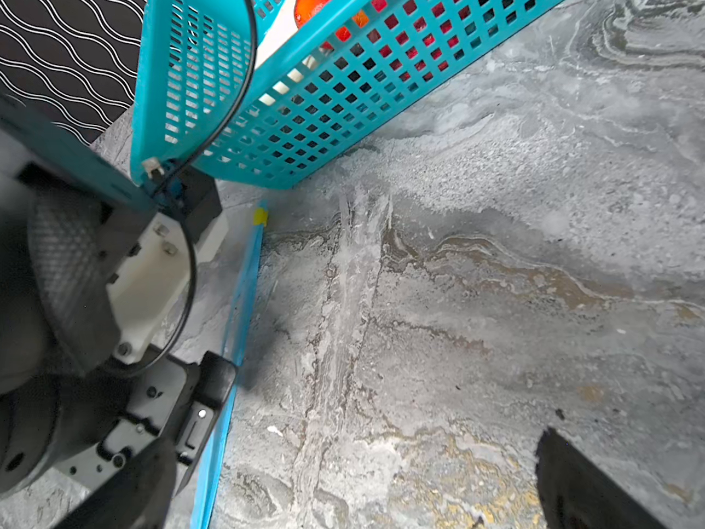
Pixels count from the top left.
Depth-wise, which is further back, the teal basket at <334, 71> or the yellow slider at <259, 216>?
the yellow slider
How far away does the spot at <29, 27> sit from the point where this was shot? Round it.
approximately 0.50 m
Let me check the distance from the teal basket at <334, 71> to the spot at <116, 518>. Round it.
approximately 0.19 m
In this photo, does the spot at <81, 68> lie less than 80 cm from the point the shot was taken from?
yes
